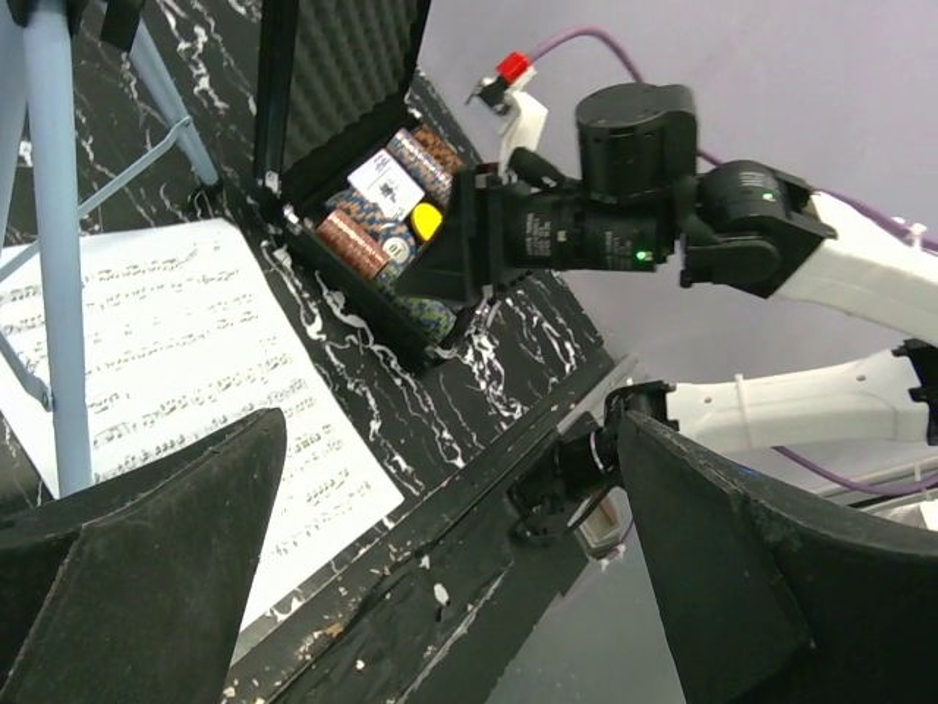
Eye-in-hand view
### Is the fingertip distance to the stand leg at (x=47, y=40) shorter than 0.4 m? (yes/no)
Yes

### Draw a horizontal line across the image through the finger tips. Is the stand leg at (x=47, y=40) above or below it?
Above

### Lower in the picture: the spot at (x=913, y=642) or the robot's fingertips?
The spot at (x=913, y=642)

